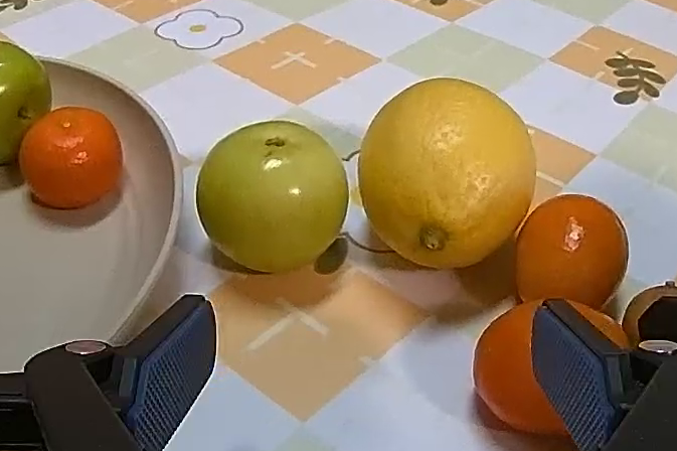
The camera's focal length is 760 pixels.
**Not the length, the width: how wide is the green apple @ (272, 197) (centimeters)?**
4.7 cm

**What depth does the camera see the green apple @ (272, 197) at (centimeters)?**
21.8 cm

